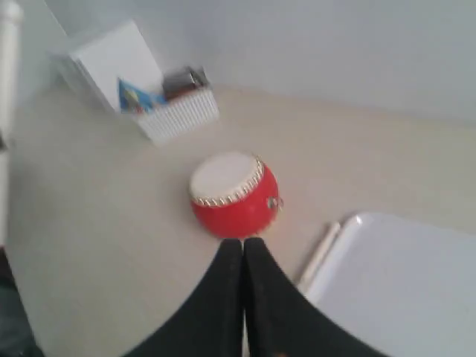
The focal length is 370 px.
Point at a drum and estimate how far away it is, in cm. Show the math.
Pixel: (236, 201)
Edge pixels: (192, 209), (276, 181)
Apparent span = √((276 − 192)² + (209 − 181)²) = 89 px
Real span ≈ 13.3 cm
Distance = focal length × real span ÷ apparent span = 370 × 13.3 ÷ 89 = 55.3 cm
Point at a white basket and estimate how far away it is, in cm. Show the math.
Pixel: (194, 109)
Edge pixels: (143, 132), (216, 101)
Apparent span = √((216 − 143)² + (132 − 101)²) = 79 px
Real span ≈ 19.6 cm
Distance = focal length × real span ÷ apparent span = 370 × 19.6 ÷ 79 = 91.8 cm
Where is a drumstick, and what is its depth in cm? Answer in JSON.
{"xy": [323, 248], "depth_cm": 49.8}
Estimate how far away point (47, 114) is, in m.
1.42
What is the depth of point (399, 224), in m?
0.49
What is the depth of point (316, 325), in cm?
7.0
